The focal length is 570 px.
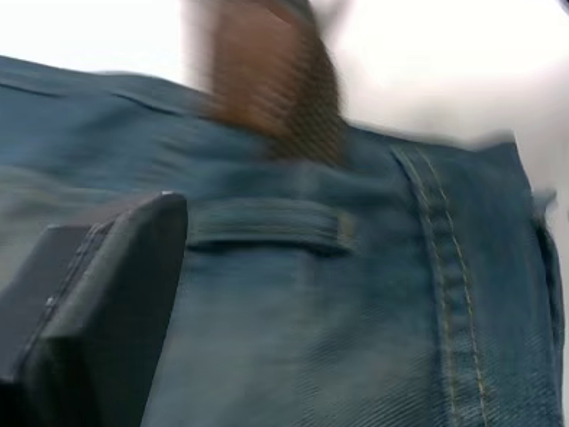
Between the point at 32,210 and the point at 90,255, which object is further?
the point at 32,210

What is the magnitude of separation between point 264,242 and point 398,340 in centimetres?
5.4

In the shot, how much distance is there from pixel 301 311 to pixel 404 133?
0.122 metres

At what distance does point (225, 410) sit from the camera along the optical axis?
6.04 inches

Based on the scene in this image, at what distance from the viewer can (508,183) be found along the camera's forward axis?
0.218m

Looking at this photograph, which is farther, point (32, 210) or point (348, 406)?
point (32, 210)

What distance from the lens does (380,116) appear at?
0.907ft

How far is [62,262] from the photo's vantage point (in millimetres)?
71

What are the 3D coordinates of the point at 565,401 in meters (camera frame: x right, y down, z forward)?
(0.082, 0.055, 0.160)

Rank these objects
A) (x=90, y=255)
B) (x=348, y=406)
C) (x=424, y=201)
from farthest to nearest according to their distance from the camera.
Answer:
(x=424, y=201), (x=348, y=406), (x=90, y=255)

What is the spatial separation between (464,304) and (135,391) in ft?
0.425

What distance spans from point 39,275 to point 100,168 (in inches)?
6.72

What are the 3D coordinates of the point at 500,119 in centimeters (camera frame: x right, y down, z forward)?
(10.5, -4.6, 27.0)

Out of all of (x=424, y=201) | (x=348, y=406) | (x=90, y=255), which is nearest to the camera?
(x=90, y=255)

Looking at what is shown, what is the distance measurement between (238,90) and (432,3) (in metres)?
0.246

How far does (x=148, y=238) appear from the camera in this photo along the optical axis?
82mm

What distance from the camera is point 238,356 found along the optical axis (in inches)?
6.47

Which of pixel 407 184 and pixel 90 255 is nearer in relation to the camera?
pixel 90 255

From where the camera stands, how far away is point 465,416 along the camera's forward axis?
155 millimetres

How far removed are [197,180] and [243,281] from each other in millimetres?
50

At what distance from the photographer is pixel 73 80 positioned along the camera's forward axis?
282 mm

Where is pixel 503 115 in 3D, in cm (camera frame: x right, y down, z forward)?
(10.8, -4.9, 27.3)

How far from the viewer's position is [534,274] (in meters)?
0.188
